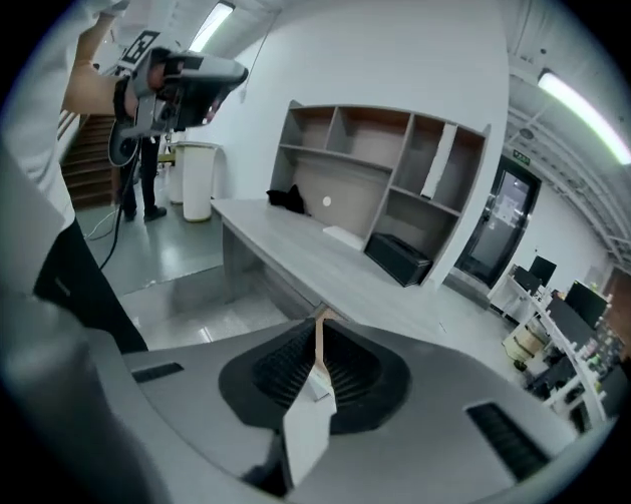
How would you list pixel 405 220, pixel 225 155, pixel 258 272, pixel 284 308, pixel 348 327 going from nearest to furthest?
1. pixel 348 327
2. pixel 405 220
3. pixel 284 308
4. pixel 258 272
5. pixel 225 155

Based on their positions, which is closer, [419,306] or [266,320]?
[419,306]

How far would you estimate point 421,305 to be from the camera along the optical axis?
15.04 inches

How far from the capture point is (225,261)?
78.8 centimetres

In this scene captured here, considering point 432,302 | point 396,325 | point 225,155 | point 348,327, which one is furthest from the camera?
point 225,155

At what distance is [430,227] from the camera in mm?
521

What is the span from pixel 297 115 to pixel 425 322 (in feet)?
3.53

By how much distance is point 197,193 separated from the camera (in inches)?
45.03

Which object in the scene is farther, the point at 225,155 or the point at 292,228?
the point at 225,155

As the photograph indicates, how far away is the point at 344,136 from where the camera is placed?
2.000ft

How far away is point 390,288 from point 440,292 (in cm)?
264.5

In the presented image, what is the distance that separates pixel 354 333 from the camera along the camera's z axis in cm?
8.4

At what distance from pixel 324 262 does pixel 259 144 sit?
1.11 metres

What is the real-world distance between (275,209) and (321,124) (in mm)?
532

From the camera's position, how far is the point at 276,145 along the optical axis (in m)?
0.88

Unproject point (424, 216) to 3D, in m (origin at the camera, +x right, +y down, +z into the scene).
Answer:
(0.443, -0.140, 0.526)

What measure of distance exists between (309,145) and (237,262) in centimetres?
79.8

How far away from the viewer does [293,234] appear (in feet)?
1.85

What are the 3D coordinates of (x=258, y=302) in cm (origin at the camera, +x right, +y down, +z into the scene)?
(-41.3, 36.4, 103.4)

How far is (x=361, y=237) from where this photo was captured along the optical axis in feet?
2.38

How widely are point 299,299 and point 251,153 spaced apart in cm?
118.5

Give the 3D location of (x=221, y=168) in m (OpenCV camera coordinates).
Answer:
(-1.081, -0.943, 1.435)
